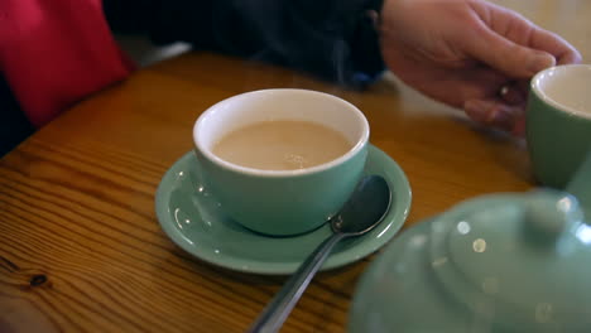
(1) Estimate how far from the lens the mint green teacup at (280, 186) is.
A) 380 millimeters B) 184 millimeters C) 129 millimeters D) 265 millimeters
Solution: A
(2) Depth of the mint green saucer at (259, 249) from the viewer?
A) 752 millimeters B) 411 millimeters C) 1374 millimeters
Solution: B
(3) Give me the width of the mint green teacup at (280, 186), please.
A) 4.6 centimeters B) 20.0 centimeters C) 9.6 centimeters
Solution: C
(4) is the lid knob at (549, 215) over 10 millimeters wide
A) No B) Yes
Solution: B
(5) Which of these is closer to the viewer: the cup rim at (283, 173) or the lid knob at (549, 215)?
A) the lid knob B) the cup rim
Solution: A
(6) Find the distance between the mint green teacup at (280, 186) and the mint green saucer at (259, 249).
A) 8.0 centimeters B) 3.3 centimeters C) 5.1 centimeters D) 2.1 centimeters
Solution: C
